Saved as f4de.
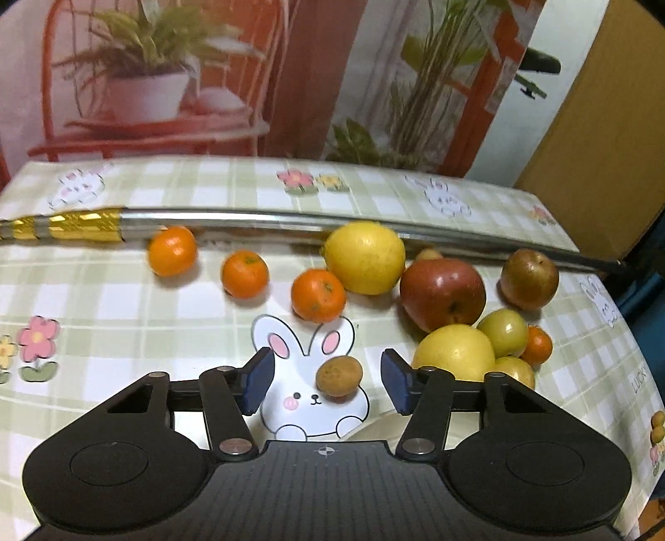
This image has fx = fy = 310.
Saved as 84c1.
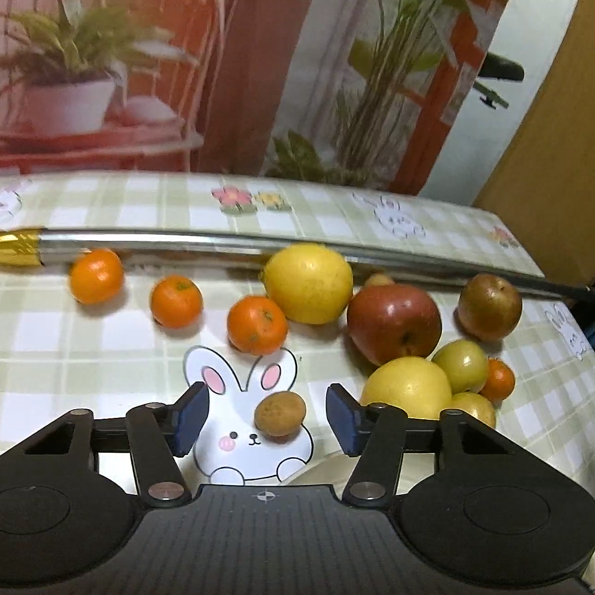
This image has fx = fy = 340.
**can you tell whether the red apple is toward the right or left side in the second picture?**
Right

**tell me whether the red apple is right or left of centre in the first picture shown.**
Right

